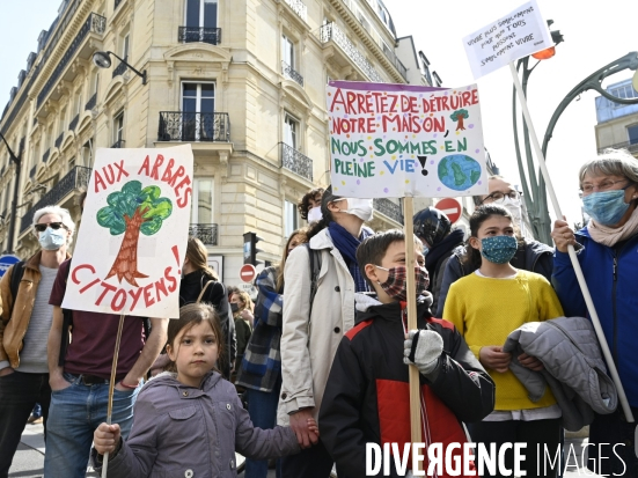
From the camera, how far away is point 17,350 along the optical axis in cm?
309

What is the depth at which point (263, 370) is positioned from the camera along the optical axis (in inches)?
109

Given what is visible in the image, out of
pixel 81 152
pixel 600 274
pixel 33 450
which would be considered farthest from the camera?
pixel 81 152

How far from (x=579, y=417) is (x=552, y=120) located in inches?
218

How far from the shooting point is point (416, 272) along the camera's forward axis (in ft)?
7.05

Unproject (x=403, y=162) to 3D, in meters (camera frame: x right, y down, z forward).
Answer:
(0.39, -0.35, 2.37)

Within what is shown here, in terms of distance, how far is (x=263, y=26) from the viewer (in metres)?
17.1

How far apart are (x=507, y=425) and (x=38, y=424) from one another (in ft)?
26.0

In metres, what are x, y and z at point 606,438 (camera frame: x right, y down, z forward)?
(1.29, 0.89, 2.32)

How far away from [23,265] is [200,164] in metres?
12.2

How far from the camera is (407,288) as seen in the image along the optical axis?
204 cm

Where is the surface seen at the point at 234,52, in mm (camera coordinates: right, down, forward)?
(-2615, -5773, 16034)

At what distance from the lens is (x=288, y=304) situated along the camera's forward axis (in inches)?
96.9

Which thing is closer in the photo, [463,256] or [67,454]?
[67,454]

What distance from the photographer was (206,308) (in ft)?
7.95

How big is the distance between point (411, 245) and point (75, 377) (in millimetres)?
1798

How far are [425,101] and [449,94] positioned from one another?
0.12 m

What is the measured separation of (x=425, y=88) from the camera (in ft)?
8.06

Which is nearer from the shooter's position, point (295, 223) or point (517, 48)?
point (517, 48)

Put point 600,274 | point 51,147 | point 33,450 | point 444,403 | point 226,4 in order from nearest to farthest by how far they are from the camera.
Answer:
1. point 444,403
2. point 600,274
3. point 33,450
4. point 226,4
5. point 51,147

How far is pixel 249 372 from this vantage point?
9.13 ft

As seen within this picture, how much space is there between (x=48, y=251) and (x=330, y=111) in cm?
209

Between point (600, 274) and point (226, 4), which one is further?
point (226, 4)
